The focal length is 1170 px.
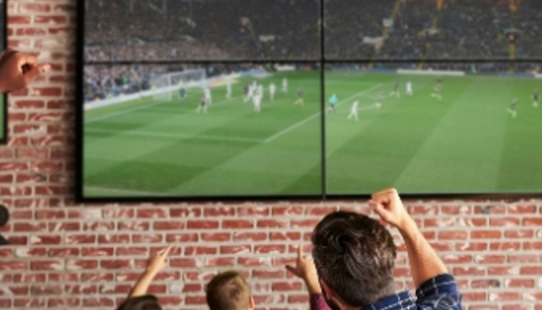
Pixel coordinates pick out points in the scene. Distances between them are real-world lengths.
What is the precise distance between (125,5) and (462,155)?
6.46 ft

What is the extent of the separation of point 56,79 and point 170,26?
68cm

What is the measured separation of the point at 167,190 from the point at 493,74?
6.07ft

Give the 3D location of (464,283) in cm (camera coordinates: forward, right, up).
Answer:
(620, 104, -69)

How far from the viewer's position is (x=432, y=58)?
6.24 metres

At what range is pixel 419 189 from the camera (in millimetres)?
6187

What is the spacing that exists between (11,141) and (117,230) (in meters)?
0.74

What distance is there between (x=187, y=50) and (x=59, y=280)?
140 cm

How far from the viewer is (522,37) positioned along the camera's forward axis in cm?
622

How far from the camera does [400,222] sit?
2687mm

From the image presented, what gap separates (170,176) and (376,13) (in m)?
1.40

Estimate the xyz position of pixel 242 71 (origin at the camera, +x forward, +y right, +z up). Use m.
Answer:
(6.27, -0.15, 0.45)

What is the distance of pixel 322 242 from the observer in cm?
249

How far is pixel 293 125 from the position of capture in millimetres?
6211

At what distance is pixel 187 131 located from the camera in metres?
6.24

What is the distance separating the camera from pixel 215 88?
20.5 feet

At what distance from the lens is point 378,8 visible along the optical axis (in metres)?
6.26

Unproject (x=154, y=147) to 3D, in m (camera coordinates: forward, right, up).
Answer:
(6.25, -0.61, 0.04)
